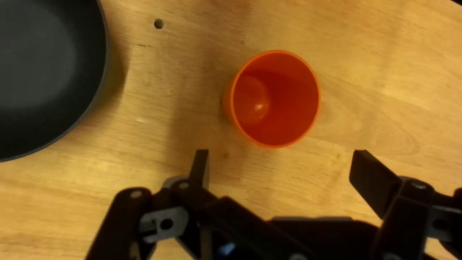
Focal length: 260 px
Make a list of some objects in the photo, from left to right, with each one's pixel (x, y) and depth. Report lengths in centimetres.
- black bowl: [53, 55], 24.7 cm
- orange plastic cup: [273, 100], 29.3 cm

